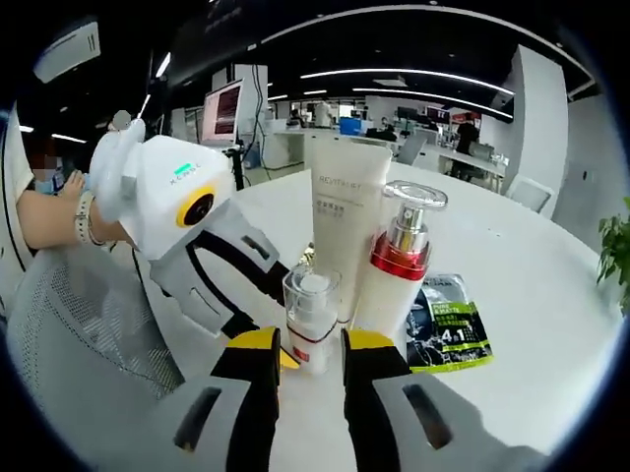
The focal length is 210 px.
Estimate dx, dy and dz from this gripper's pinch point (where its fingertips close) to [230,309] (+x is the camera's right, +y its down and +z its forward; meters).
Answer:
(-0.067, -0.005, 0.002)

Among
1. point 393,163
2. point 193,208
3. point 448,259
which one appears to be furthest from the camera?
point 393,163

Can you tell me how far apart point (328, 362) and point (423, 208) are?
0.539 feet

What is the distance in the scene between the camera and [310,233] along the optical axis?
0.390 m

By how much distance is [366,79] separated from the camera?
4.264 meters

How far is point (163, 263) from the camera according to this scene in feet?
0.365

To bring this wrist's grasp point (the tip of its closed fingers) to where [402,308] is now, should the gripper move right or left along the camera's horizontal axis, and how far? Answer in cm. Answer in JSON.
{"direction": "right", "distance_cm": 5.2}

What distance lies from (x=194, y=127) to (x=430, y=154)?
5.430m

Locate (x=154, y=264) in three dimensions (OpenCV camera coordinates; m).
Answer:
(-0.102, 0.018, 0.106)

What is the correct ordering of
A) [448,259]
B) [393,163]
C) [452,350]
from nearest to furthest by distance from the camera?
[452,350]
[448,259]
[393,163]

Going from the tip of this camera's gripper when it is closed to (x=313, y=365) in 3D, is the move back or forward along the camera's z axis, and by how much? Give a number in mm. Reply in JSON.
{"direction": "forward", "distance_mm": 23}

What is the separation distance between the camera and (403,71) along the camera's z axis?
10.960ft

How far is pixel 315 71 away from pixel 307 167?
324.8cm

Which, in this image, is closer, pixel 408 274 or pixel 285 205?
pixel 408 274

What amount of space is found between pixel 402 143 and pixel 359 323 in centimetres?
252.6

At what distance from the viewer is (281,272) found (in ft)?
0.534

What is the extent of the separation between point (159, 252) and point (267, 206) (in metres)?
0.420

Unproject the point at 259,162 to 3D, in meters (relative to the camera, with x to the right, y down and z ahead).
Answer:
(-1.013, -1.435, 3.782)

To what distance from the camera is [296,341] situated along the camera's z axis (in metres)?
0.133

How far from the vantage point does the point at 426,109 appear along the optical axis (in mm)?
3604

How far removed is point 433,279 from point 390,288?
0.639 ft

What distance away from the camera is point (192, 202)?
0.089m

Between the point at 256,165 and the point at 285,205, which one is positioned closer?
the point at 285,205

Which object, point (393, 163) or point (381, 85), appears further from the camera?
point (381, 85)

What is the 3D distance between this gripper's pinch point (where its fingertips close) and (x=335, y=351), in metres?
0.088

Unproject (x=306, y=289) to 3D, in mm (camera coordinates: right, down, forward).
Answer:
(-3, 29, 112)

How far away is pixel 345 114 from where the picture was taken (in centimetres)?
497.6
